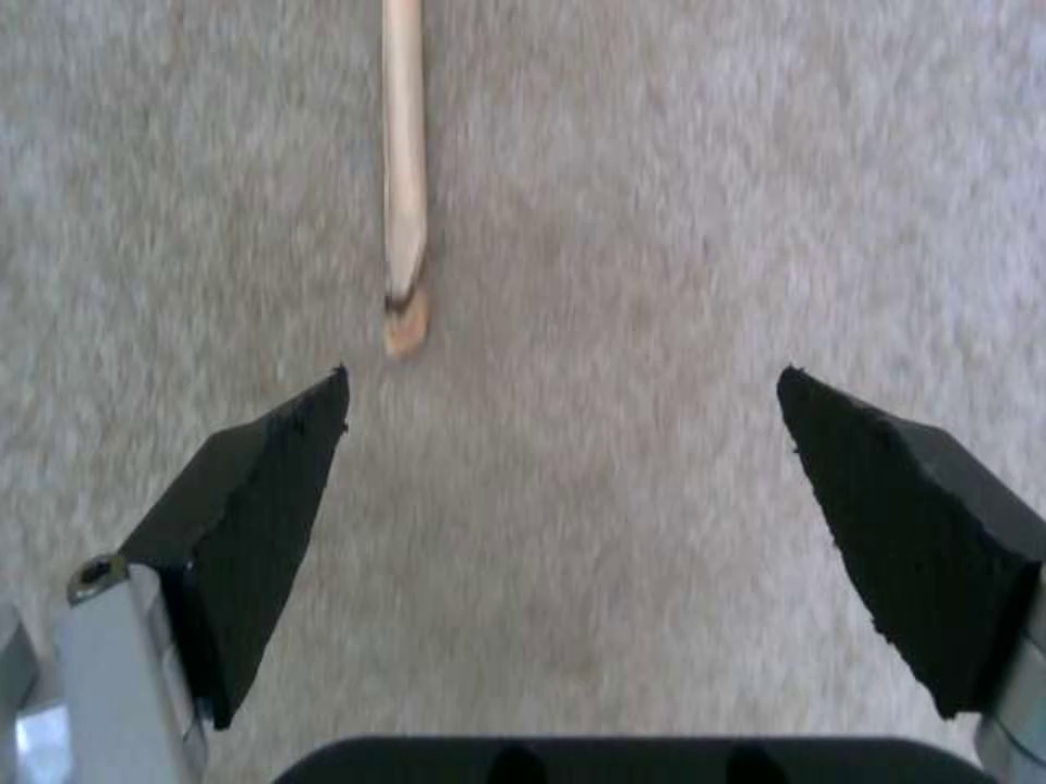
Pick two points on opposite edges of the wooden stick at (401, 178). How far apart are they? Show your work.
Physical size: about 1.7 cm
Opposite edges: (383, 178), (426, 178)
Size in pixels = 426 - 383 = 43 px
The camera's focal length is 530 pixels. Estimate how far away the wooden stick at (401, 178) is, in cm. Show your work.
Depth = focal length * physical size / size in pixels = 530 * 1.7 / 43 = 21.0 cm
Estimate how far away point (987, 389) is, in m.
0.238
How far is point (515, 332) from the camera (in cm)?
23.1
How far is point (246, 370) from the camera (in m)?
0.229
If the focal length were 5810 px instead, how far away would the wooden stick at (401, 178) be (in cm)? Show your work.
Depth = focal length * physical size / size in pixels = 5810 * 1.7 / 43 = 229.7 cm
